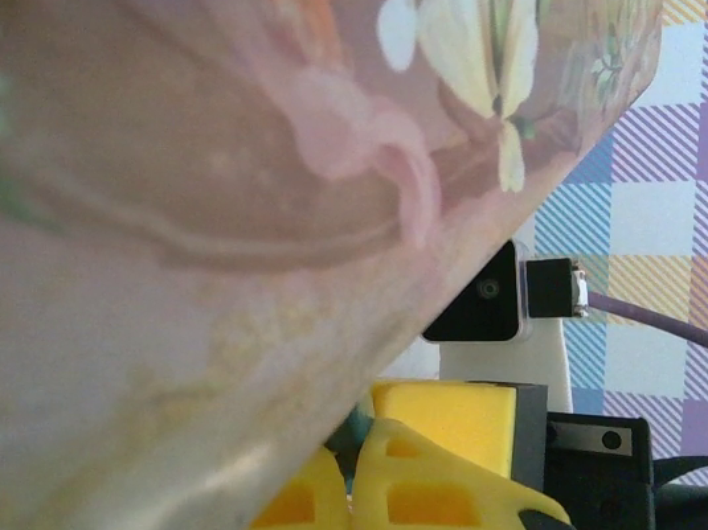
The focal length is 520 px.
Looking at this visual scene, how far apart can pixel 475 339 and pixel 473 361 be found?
0.01 metres

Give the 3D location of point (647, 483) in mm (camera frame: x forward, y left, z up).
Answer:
(160, -90, -67)

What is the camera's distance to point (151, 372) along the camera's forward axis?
0.04 m

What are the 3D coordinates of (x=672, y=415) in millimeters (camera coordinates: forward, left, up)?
(644, -394, -186)

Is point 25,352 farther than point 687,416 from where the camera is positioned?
No

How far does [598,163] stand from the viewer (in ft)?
2.09

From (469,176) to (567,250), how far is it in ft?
2.09

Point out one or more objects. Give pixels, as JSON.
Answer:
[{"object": "cable", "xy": [672, 327]}]

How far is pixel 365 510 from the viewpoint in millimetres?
64

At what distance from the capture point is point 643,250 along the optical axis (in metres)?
0.63

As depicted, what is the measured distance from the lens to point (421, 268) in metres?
0.07

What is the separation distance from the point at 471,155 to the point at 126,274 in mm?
55

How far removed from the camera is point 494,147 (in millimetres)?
83

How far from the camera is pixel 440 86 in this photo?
0.07 meters

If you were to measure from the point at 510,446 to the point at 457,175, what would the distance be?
0.07 meters

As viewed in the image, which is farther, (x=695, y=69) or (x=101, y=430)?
(x=695, y=69)

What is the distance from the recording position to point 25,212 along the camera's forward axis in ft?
0.12

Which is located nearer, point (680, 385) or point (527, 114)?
point (527, 114)
